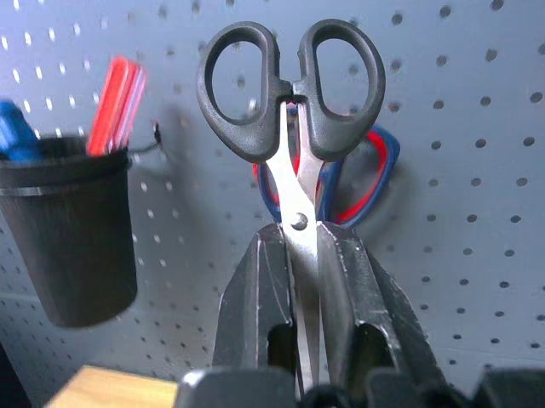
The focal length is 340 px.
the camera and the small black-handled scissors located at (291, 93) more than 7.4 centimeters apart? yep
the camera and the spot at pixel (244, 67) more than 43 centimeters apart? nope
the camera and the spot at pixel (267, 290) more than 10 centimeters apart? nope
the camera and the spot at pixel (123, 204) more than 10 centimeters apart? yep
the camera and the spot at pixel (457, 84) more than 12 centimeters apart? yep
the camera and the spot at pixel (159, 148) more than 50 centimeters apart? nope
